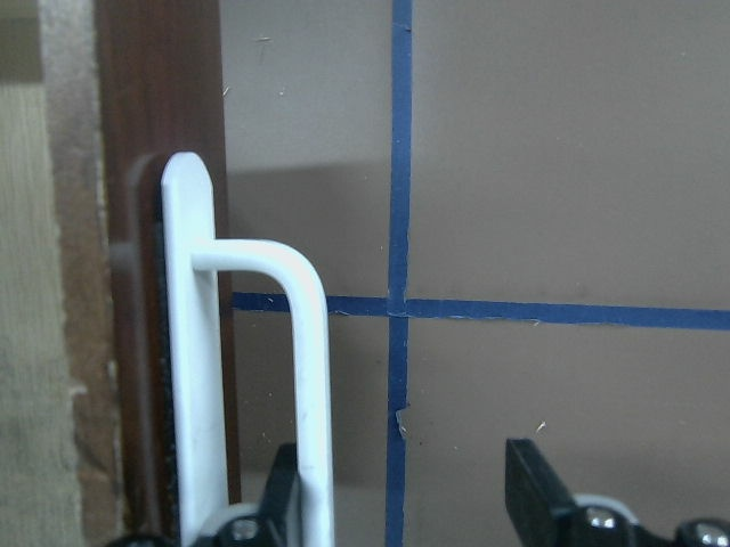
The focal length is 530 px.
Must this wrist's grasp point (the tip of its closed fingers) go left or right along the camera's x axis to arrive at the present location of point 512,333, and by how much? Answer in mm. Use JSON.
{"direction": "right", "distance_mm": 61}

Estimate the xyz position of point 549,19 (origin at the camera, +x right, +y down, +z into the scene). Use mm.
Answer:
(86, -121, 254)

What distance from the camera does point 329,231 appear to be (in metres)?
0.277

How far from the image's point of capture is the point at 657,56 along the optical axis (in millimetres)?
249

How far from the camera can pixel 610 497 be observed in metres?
0.269

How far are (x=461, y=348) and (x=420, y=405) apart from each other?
0.123ft

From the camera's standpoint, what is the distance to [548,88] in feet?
0.843

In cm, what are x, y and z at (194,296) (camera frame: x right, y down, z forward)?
(-4.6, 0.7, 13.6)

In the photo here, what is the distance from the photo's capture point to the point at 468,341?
0.272 meters

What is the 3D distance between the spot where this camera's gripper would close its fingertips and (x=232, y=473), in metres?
0.058

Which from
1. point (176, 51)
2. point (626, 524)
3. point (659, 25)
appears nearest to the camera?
point (626, 524)

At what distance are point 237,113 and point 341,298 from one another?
11.2 centimetres

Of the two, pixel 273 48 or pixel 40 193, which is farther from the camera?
pixel 273 48

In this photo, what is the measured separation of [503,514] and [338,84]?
9.46 inches

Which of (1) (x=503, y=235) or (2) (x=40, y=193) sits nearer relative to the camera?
(2) (x=40, y=193)

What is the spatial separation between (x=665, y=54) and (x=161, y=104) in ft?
0.766

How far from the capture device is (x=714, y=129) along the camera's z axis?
249mm

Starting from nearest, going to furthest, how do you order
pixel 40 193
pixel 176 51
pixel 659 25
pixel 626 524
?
pixel 626 524
pixel 176 51
pixel 40 193
pixel 659 25

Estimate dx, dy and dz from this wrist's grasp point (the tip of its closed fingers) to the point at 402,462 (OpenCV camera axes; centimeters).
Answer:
(0.5, 4.3, 12.2)

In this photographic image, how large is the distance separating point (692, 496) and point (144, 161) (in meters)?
0.292

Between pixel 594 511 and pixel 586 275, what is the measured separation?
0.170m

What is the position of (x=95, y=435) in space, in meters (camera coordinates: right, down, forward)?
(-0.060, 0.036, 0.114)

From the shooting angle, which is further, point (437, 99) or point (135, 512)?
point (437, 99)

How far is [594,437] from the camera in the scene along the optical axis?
10.54 inches

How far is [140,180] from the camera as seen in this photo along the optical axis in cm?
12.2

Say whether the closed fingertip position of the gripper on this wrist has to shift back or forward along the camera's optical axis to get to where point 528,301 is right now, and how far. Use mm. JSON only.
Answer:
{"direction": "forward", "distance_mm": 107}

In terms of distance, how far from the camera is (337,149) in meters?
0.273
